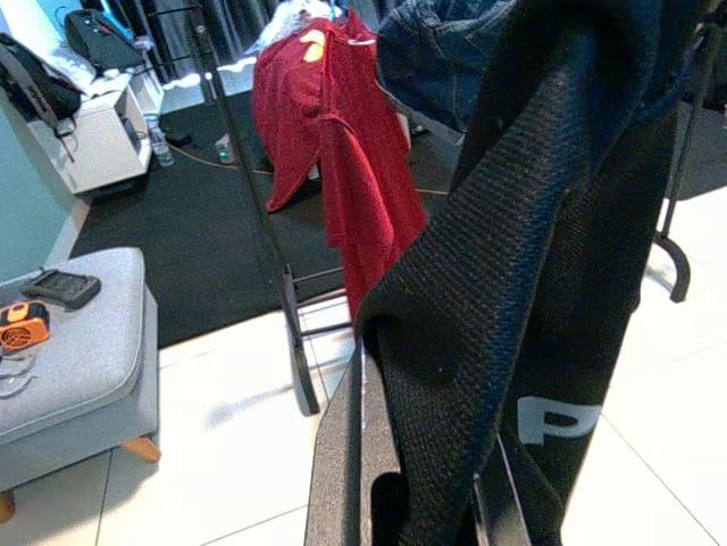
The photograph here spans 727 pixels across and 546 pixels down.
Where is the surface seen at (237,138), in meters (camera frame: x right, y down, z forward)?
(-0.224, -0.233, 0.800)

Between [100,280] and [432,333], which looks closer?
[432,333]

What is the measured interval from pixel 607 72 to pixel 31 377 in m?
1.070

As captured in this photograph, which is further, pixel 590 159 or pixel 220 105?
pixel 220 105

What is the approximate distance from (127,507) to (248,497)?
0.272 m

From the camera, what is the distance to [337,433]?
0.242ft

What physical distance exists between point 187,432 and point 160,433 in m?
0.074

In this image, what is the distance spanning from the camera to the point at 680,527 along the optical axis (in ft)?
2.768

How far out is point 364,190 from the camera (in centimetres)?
85.3

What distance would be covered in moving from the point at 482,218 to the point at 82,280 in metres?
1.190

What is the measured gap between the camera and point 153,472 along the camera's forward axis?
1.065 metres

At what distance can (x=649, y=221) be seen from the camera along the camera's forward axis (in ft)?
0.345

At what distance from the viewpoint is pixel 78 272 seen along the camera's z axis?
1.132 m

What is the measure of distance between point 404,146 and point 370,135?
0.064m

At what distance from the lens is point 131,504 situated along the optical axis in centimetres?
101.2

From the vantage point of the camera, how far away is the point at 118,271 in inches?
44.14

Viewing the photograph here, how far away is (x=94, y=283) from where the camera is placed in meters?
1.041

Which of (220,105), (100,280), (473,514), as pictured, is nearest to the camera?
(473,514)

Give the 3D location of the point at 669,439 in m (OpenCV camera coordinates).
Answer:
(0.637, 0.351, 0.963)

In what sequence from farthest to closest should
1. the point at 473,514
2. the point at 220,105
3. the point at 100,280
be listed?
the point at 100,280 > the point at 220,105 > the point at 473,514

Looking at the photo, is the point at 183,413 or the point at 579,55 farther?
the point at 183,413

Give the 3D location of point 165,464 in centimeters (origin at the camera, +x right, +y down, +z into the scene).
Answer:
(-47.3, 45.1, 107.9)

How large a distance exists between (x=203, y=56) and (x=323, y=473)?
0.803 m
